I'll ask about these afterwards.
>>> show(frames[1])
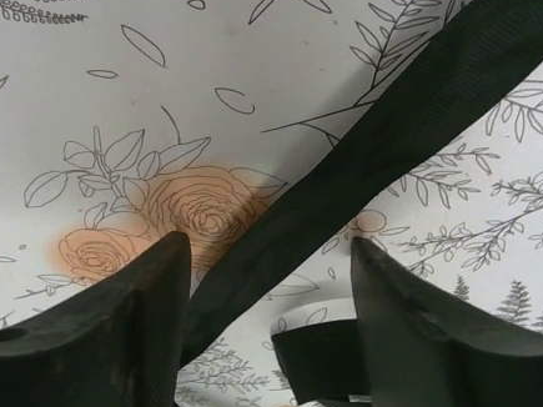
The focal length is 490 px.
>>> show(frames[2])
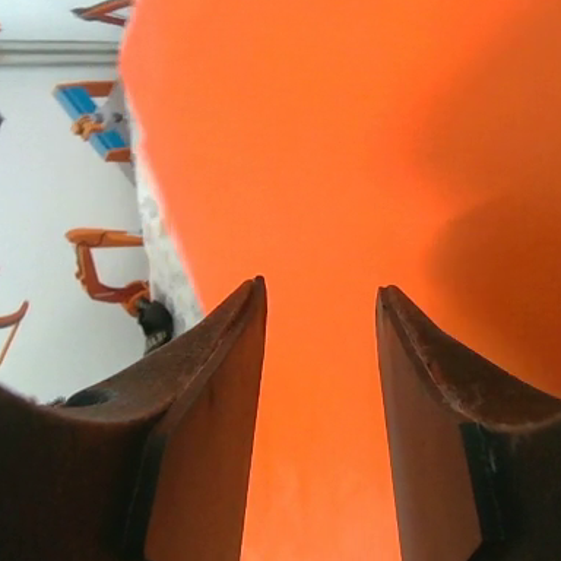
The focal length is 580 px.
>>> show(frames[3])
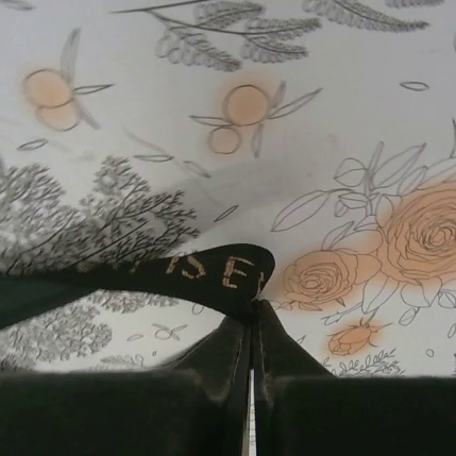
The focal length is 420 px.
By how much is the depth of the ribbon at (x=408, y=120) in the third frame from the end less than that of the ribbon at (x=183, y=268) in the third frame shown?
0.020 m

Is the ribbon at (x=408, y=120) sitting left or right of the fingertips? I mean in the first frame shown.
right

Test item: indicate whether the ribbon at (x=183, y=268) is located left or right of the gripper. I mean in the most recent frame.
left

